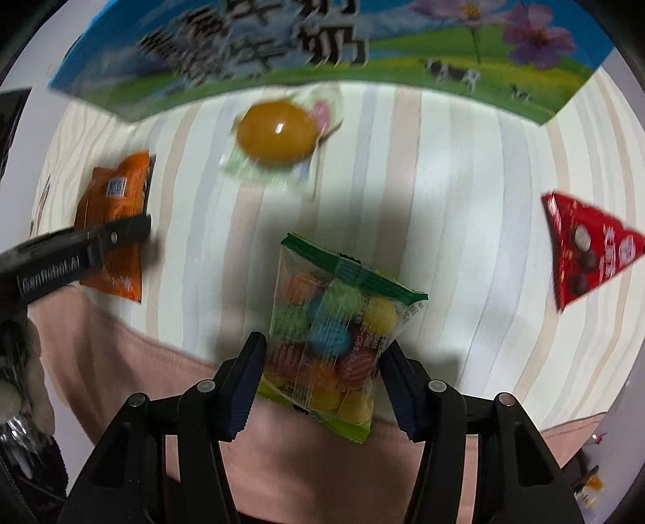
The distance separating the surface at 349,182 and the surface at 479,134 is roughly 8.0 cm.
The real-world distance between the surface at 334,193 and the surface at 527,231 is approximately 10.6 cm.
Going straight from the surface at 284,454 to the surface at 294,191 covers 17.5 cm.
Of the surface at 284,454 and the surface at 527,231, the one in front from the camera's view is the surface at 527,231.
